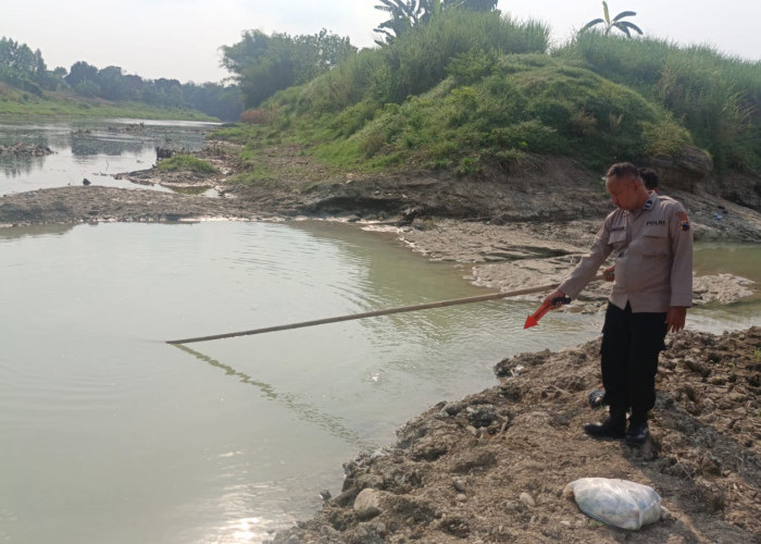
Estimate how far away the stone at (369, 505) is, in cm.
295.5
